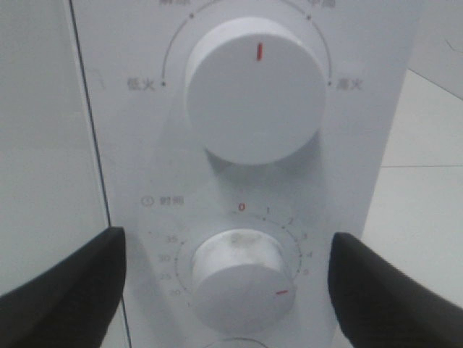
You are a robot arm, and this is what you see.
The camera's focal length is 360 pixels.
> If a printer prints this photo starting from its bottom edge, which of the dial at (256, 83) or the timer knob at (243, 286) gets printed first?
the timer knob
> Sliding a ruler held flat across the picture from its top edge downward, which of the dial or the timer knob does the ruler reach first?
the dial
